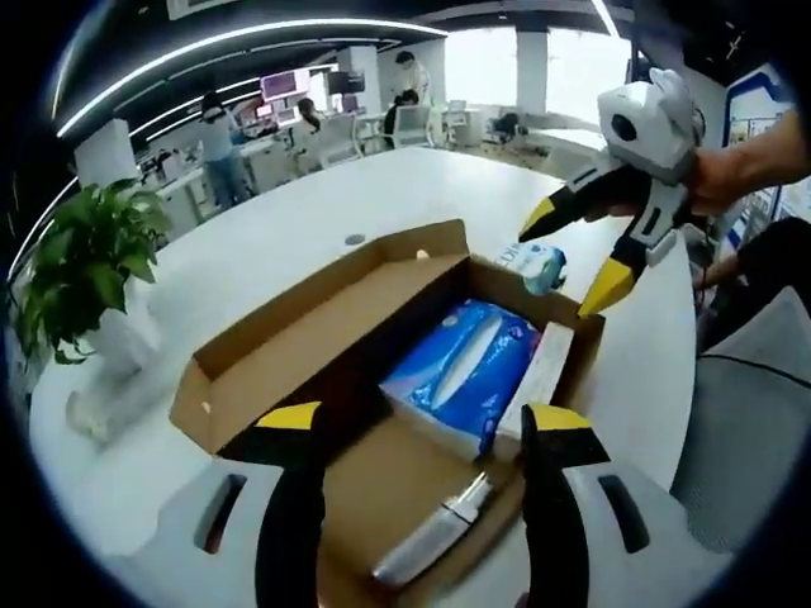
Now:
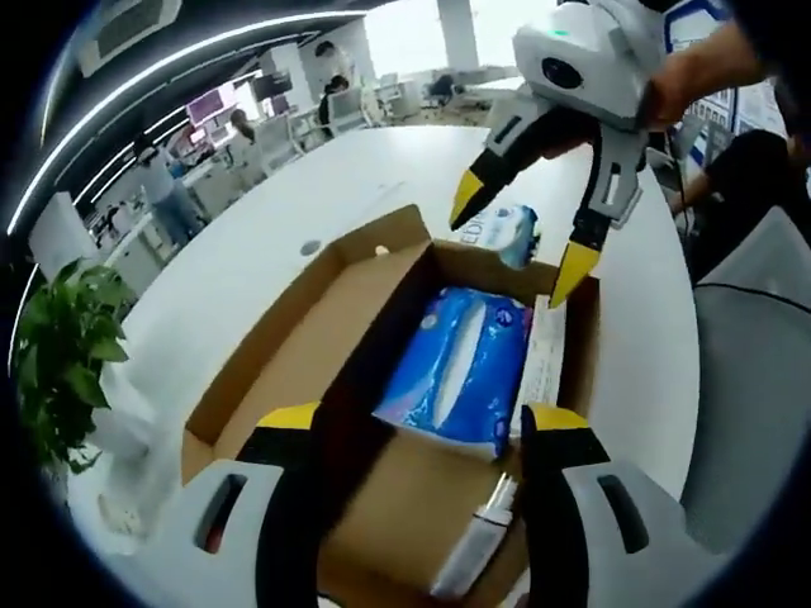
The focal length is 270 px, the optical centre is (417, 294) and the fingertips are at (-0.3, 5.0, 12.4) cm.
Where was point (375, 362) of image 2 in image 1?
[394, 342]
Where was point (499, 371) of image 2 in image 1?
[501, 375]
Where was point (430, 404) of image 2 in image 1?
[433, 388]
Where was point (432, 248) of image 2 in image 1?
[468, 262]
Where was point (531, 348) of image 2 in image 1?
[533, 364]
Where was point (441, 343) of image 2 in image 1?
[456, 340]
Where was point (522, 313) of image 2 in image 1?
[532, 334]
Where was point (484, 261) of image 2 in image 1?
[510, 283]
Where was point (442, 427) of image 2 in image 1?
[439, 410]
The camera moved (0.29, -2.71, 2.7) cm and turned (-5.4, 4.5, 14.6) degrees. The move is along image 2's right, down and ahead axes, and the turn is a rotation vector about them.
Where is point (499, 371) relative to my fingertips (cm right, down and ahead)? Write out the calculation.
In image 1: (501, 375)
Lens distortion: small
With the camera's turn undone = (501, 375) rotated by (5.4, -4.5, -14.6) degrees = (491, 327)
Shift in y = 327 - 371 = -44 px
Pixels from centre = 327 - 294 = 33 px
Depth = (focal length * move down - pixels from centre * move ahead) / shift = (270 * (-2.71) - 33 * 2.7) / (-44) = (-731.7 - 89.1) / (-44) = -820.8 / (-44) = 18.7 cm
Right of the camera ≈ 6.1 cm
Down from the camera ≈ 5.7 cm
Offset = (right, down, depth) - fingertips = (6.1, 5.7, 18.7) - (-0.3, 5.0, 12.4) = (6.4, 0.7, 6.3) cm
Between the fingers? no
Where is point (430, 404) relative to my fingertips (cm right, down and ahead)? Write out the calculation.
In image 1: (433, 388)
Lens distortion: small
With the camera's turn undone = (433, 388) rotated by (5.4, -4.5, -14.6) degrees = (431, 356)
Shift in y = 356 - 404 = -48 px
Pixels from centre = 356 - 294 = 62 px
Depth = (focal length * move down - pixels from centre * move ahead) / shift = (270 * (-2.71) - 62 * 2.7) / (-48) = (-731.7 - 167.4) / (-48) = -899.1 / (-48) = 18.7 cm
Right of the camera ≈ 1.0 cm
Down from the camera ≈ 8.1 cm
Offset = (right, down, depth) - fingertips = (1.0, 8.1, 18.7) - (-0.3, 5.0, 12.4) = (1.3, 3.1, 6.3) cm
Between the fingers? no
